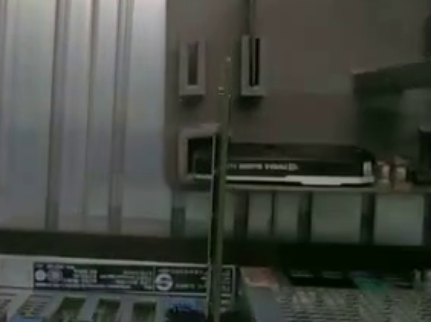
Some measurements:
- point (364,278) to point (44,143) straight line (centimeters): 20.7
- 3D distance between point (3,211) and point (156,23) (centimeters): 15.1
- estimated depth of point (364,278) (centimeters): 35.8
- direct distance point (34,168)–point (205,206) (centimeters): 10.9
- measured depth of point (44,143) (centimeters): 37.1
- measured depth of point (3,211) (centimeters): 37.0
- depth reading for point (205,206) (centimeters): 38.1
